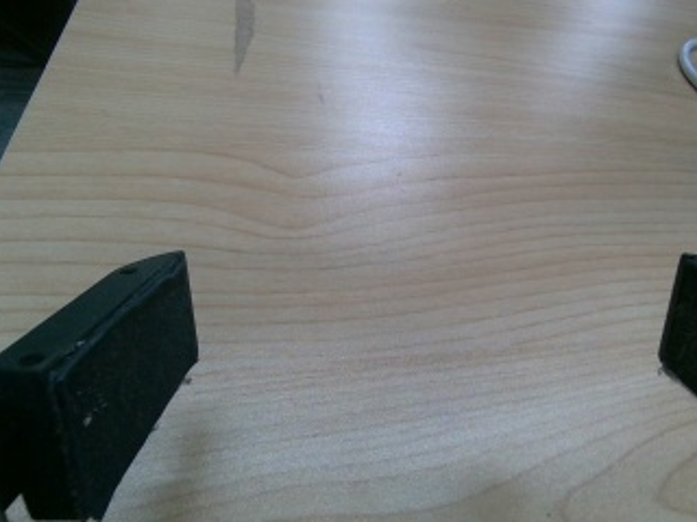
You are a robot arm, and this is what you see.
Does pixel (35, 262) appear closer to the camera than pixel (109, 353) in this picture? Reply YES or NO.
NO
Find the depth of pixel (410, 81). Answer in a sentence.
That's 21.9 cm.
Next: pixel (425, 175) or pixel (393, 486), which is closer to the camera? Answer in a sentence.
The closer one is pixel (393, 486).
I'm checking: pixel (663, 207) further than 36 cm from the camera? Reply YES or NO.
NO
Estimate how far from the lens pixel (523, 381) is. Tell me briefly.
Around 12.8 cm.
